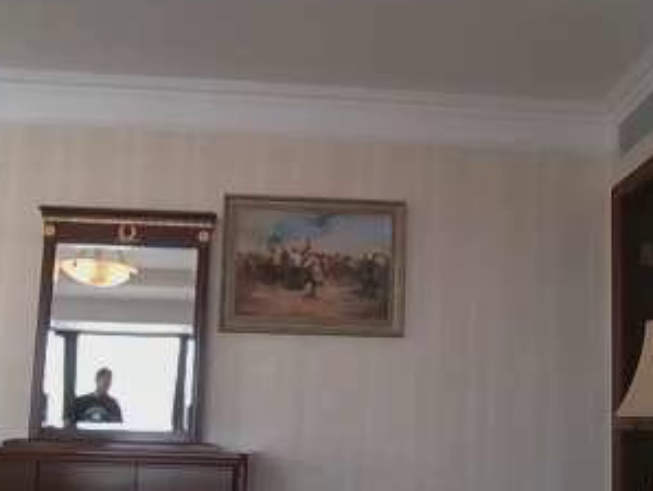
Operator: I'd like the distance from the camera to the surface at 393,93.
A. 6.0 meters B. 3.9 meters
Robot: B
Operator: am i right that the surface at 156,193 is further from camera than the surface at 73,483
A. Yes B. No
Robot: A
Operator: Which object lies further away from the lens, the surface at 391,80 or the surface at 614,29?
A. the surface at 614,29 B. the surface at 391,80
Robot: B
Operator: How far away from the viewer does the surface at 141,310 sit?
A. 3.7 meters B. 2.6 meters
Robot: A
